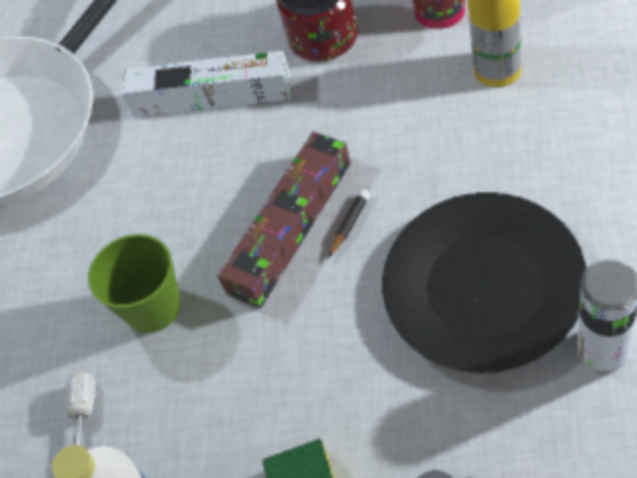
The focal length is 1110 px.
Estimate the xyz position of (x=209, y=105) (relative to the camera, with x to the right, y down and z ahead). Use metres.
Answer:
(-0.126, -0.157, 1.322)

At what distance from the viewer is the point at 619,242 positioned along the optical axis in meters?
1.143

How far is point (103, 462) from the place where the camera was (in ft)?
3.110

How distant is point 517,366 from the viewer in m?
1.071

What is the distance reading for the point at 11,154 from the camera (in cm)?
133.5

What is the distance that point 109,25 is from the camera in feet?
4.682

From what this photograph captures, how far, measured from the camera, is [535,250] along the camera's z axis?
3.767 feet

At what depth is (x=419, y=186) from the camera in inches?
48.11

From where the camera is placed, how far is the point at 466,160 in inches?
48.43

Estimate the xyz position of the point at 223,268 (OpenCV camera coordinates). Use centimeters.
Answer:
(-9.4, 2.9, 116.0)
